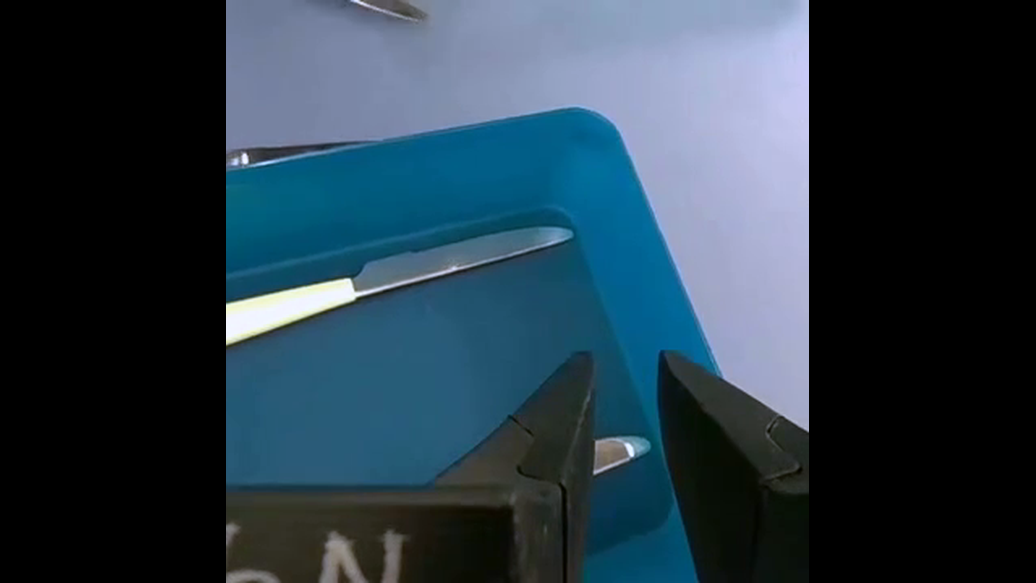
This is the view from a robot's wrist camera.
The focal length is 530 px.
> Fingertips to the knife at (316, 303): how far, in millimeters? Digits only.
183
